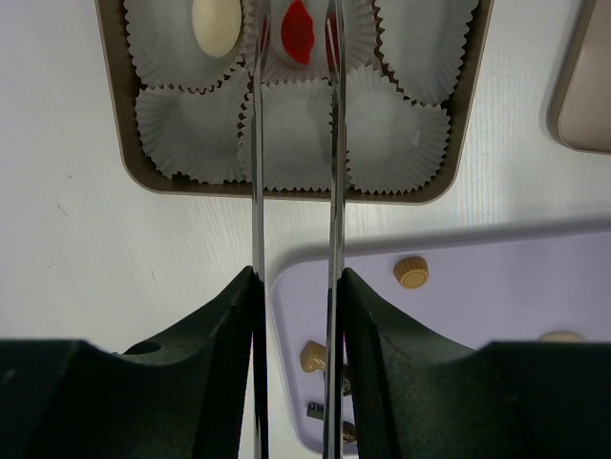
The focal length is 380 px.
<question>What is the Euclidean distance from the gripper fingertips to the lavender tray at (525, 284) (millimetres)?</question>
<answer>225</answer>
